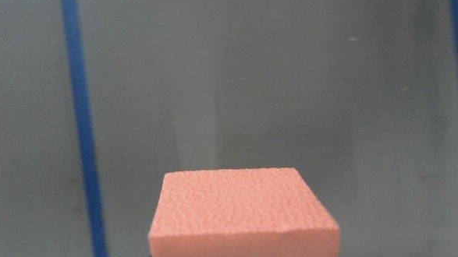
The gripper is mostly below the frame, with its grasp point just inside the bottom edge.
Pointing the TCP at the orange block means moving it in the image up.
